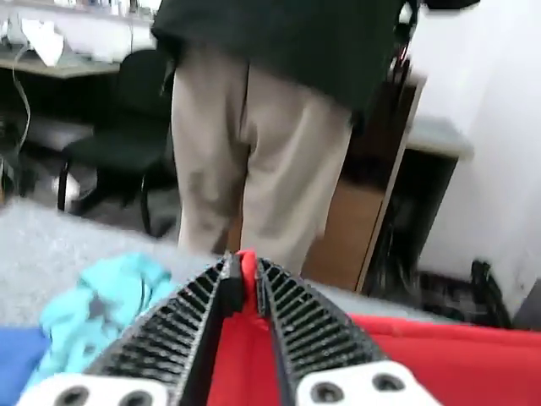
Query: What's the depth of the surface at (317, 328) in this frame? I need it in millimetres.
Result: Around 90 mm
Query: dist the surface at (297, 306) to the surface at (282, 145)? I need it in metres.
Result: Around 0.556 m
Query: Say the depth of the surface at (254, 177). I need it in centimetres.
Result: Around 70.2 cm
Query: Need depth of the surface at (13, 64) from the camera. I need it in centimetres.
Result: Around 172.4 cm
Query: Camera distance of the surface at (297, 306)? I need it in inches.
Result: Around 3.9 in
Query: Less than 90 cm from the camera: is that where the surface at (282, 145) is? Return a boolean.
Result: True
